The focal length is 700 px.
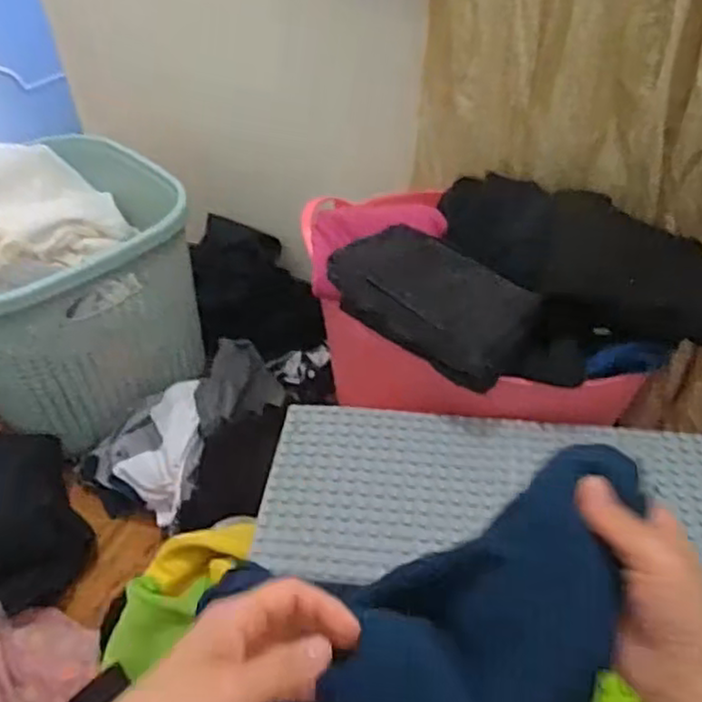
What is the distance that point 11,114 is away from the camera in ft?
5.968

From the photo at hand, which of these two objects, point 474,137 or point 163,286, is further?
point 163,286

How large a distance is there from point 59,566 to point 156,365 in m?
0.338

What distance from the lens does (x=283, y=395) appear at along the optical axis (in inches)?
45.42

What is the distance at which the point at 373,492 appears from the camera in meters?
0.722

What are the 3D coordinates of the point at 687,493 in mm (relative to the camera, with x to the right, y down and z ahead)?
(342, 147, 708)

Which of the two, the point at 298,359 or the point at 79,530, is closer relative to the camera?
the point at 79,530

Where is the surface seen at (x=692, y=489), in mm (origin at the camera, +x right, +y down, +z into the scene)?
(348, 143, 710)

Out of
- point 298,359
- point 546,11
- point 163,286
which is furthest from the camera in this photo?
point 298,359

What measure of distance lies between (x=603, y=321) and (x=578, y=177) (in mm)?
271

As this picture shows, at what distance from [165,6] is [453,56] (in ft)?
1.899

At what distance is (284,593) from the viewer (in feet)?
1.189

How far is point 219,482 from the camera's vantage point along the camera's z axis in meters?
1.001

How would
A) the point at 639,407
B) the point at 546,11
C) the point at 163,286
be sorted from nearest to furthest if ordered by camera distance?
the point at 546,11 → the point at 639,407 → the point at 163,286

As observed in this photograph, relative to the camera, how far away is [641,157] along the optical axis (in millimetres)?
852

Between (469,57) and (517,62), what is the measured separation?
61mm

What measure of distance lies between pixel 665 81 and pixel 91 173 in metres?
0.886

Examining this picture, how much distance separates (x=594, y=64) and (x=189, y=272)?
0.659 meters

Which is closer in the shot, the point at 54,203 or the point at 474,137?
the point at 474,137

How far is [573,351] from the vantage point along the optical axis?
2.464ft

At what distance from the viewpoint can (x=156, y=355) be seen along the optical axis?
114.0 centimetres

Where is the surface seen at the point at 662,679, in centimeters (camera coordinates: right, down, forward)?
(15.1, 16.0, 33.2)

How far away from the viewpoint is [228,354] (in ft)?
3.561
